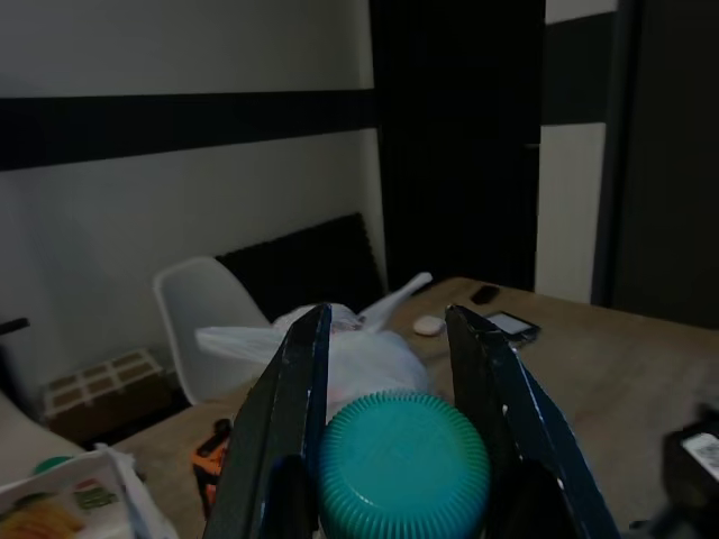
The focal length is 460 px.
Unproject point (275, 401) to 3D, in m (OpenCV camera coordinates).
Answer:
(-0.014, 0.022, 0.073)

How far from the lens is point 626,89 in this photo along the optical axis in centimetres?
104.1

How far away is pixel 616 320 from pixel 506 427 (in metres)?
0.882

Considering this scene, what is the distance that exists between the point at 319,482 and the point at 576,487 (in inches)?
1.47

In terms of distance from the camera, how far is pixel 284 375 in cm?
7.9

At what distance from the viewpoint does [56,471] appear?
0.238 m

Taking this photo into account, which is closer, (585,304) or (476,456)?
(476,456)

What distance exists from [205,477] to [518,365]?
1.446 feet

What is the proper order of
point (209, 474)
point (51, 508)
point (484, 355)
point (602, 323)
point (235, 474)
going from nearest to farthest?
1. point (235, 474)
2. point (484, 355)
3. point (51, 508)
4. point (209, 474)
5. point (602, 323)

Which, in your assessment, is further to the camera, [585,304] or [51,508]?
[585,304]

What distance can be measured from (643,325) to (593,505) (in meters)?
0.890

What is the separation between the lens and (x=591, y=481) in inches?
2.50

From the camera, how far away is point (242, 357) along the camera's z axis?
0.536 m

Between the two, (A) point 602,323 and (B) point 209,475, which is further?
(A) point 602,323

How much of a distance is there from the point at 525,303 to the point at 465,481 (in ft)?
2.986

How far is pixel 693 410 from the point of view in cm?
57.4

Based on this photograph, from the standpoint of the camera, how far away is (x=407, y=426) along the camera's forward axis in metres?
0.078

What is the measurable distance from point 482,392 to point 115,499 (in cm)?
25.5

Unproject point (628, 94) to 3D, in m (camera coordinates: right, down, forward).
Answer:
(0.612, -0.398, 1.050)

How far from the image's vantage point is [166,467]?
0.547 metres

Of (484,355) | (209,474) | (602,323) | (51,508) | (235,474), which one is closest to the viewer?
(235,474)

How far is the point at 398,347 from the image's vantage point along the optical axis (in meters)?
0.583

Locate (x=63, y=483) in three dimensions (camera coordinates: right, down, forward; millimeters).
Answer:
(-160, 115, 241)
